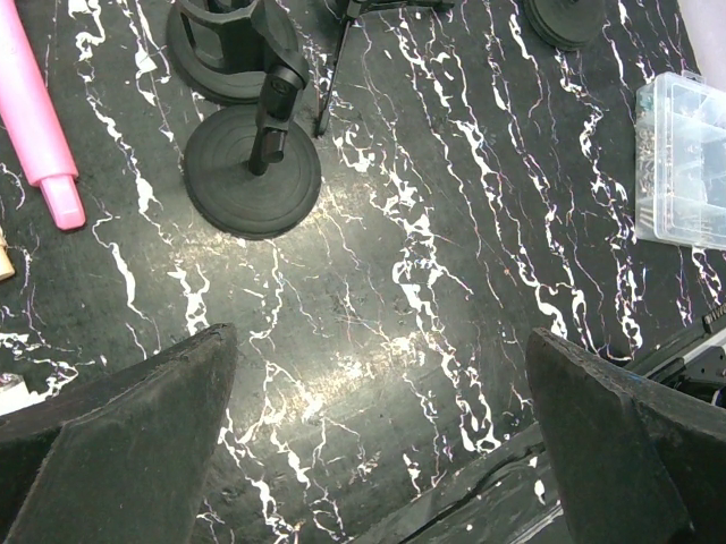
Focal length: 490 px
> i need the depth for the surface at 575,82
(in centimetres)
It's roughly 57.0 cm from the lens.
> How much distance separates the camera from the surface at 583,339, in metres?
Somewhere near 0.545 m.
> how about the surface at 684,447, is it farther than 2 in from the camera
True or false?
True.
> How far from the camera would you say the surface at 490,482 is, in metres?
Its depth is about 0.494 m.
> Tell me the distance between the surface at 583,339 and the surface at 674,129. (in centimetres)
I get 28.4 cm.
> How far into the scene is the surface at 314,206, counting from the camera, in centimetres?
That's 45.1 cm.
